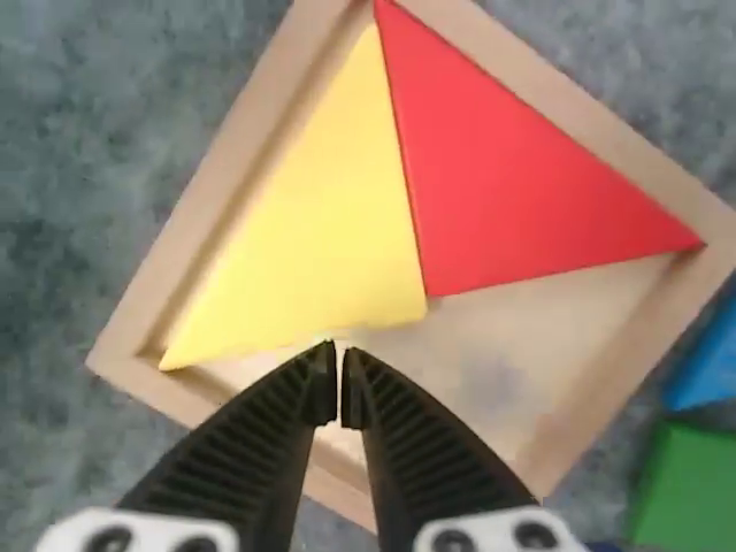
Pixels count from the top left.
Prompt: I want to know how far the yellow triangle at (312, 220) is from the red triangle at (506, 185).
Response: From the yellow triangle at (312, 220) to the red triangle at (506, 185) it is 4.8 cm.

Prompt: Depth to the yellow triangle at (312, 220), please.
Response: From where the picture was taken, the yellow triangle at (312, 220) is about 12.9 cm away.

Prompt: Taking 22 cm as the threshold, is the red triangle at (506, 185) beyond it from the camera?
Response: nope

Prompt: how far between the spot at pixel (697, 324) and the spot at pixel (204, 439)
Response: distance from the spot at pixel (697, 324) to the spot at pixel (204, 439) is roughly 12.9 cm

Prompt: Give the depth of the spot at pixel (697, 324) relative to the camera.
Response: The camera is separated from the spot at pixel (697, 324) by 14.2 cm.

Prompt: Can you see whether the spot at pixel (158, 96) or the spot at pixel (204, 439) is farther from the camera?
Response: Of the spot at pixel (158, 96) and the spot at pixel (204, 439), the one with the larger depth is the spot at pixel (158, 96).

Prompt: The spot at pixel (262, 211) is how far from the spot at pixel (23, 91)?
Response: The spot at pixel (23, 91) and the spot at pixel (262, 211) are 6.5 cm apart.

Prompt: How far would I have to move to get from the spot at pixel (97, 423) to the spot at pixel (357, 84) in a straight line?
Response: In the real scene, the spot at pixel (97, 423) and the spot at pixel (357, 84) are separated by 11.5 cm, point to point.

